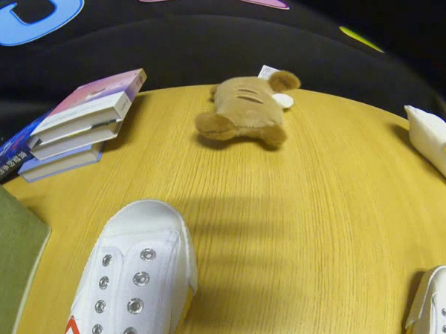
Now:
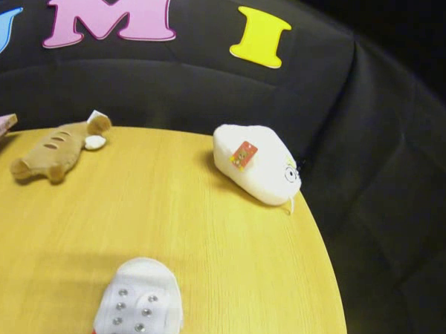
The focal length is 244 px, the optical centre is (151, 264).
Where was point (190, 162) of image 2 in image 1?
[390, 138]
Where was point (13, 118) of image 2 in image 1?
[143, 73]
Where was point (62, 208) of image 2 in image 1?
[309, 185]
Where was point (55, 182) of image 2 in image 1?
[271, 148]
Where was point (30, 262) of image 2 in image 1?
[309, 268]
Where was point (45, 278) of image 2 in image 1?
[342, 294]
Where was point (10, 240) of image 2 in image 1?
[255, 231]
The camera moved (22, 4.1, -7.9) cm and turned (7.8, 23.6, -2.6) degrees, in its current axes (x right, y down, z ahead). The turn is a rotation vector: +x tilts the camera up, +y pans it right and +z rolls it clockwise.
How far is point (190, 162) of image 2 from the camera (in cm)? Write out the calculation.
Match in image 1: (390, 138)
Lens distortion: too large to triangulate
Depth ~ 45.9 cm
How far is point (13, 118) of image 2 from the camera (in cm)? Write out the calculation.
Match in image 1: (143, 73)
Lens distortion: too large to triangulate
Depth ~ 46.8 cm
